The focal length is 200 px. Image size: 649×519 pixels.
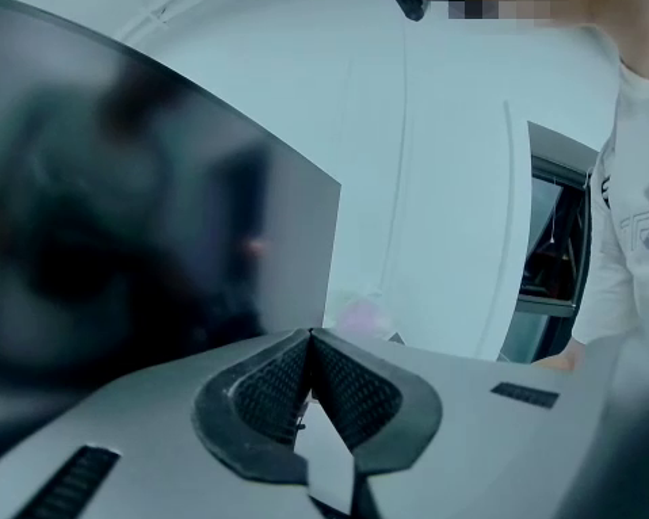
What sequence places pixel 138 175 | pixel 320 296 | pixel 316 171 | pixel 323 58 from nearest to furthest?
pixel 138 175 → pixel 316 171 → pixel 320 296 → pixel 323 58

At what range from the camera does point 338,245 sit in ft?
3.095

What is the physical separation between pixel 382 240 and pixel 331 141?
21.03 inches

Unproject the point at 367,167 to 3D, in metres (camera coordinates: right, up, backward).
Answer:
(0.202, 0.415, -0.863)

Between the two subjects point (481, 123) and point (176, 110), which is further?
point (481, 123)

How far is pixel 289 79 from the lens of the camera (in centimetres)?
88.8

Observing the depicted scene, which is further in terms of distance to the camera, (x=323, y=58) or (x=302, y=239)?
(x=323, y=58)

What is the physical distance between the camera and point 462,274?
795 millimetres

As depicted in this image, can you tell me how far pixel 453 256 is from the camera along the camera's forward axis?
0.802m

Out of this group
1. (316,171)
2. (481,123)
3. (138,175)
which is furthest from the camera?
(481,123)

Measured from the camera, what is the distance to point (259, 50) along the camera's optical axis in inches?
35.55

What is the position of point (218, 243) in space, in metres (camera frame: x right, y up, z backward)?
(-0.095, 0.013, -0.171)

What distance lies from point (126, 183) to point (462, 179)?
40.49 inches

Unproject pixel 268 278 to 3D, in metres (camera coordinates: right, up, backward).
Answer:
(-0.068, -0.024, -0.249)

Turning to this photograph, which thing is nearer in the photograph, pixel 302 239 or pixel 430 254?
pixel 302 239

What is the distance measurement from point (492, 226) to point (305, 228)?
2.850 ft

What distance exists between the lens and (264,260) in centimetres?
23.6

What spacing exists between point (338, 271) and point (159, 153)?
88.2cm

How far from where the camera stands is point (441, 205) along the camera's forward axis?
2.620 feet

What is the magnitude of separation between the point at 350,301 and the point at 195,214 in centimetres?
62.8

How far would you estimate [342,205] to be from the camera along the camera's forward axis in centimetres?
91.4

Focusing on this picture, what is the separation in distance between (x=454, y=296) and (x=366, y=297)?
0.426m

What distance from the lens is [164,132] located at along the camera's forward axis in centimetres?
10.1
